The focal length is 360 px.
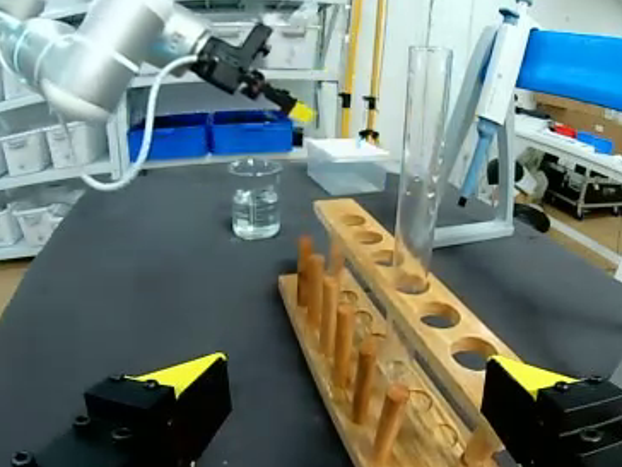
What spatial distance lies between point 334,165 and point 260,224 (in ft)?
0.62

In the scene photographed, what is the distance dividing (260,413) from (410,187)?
0.17m

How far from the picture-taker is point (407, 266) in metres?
0.19

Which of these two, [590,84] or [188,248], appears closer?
[590,84]

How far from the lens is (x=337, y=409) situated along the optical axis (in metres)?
0.20

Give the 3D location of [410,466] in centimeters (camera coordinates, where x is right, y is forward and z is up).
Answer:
(4.9, 15.7, -12.4)

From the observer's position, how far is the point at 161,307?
1.005 feet

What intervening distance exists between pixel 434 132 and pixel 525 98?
345.6cm

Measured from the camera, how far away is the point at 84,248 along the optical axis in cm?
39.7

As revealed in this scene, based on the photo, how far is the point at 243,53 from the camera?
1.495 ft

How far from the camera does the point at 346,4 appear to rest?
1.57 meters

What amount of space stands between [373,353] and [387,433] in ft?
0.13

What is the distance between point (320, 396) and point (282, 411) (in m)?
0.03

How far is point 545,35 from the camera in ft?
0.83

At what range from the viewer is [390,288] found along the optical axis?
190 mm

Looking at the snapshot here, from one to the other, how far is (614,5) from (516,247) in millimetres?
4869

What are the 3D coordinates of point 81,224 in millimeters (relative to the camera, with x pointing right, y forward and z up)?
(-344, 457, 12)

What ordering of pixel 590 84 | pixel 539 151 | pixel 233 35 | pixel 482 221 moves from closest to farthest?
pixel 590 84, pixel 482 221, pixel 233 35, pixel 539 151

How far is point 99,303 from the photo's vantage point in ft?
0.99

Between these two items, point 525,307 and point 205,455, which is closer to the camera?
point 205,455

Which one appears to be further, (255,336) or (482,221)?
(482,221)

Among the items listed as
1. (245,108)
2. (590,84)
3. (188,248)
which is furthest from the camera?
(245,108)

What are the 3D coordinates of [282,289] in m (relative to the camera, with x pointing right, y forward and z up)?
(-0.025, 0.315, -0.049)
